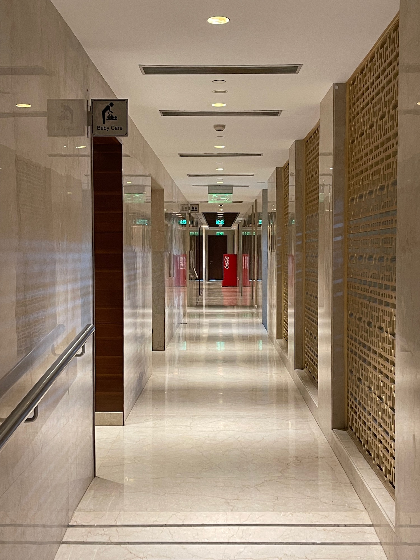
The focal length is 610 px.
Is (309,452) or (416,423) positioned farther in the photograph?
(309,452)

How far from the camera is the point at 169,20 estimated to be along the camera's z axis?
157 inches

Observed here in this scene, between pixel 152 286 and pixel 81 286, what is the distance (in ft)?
21.5

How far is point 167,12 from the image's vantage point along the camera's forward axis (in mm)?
3857

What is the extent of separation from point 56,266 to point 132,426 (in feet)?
10.1

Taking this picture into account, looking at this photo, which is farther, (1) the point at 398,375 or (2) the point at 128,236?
(2) the point at 128,236

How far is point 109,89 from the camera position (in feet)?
18.2

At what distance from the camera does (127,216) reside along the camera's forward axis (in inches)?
252

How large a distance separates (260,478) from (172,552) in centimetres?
133

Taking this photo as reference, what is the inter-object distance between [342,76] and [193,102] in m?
1.61

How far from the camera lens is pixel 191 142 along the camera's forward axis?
8.54 metres

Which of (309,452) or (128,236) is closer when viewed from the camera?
(309,452)

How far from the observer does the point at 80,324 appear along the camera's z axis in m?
4.39

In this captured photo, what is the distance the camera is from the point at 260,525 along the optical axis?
13.0 ft

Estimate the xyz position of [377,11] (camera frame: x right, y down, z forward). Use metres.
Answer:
(1.05, -1.69, 3.81)

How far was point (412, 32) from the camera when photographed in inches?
115

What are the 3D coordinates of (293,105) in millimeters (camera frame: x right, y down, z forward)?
(872, -1827, 6332)

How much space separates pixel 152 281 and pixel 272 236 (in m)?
2.82

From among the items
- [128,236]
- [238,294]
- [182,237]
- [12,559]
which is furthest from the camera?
[238,294]

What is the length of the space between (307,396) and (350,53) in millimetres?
3937

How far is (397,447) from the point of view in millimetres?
3227

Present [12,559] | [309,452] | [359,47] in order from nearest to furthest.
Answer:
[12,559], [359,47], [309,452]

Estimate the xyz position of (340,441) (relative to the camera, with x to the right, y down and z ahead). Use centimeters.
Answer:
(111, 137, 512)
